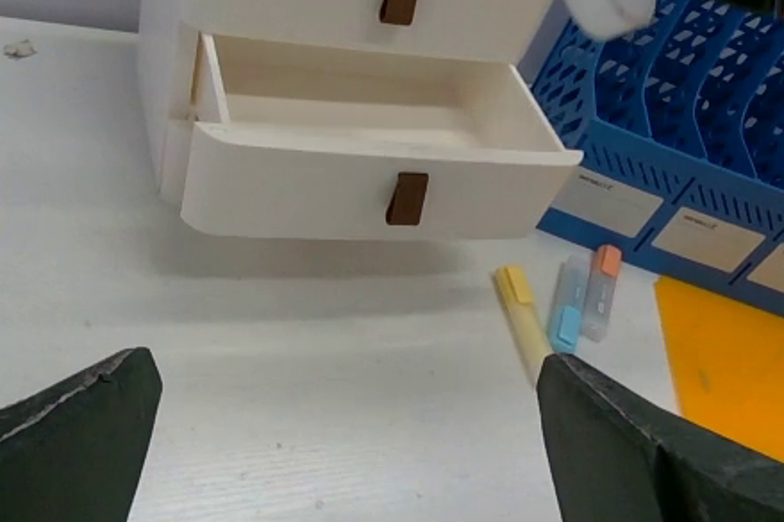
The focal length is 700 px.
Prompt: Would nudging the camera rightward bring the yellow marker seen at 517,297 closer to the middle of the view?
A) yes
B) no
Response: A

Prompt: Measured horizontally, which is nearer the left border of the photo: the brown handle seen at 397,11 or the yellow marker seen at 517,297?
A) the yellow marker
B) the brown handle
Response: B

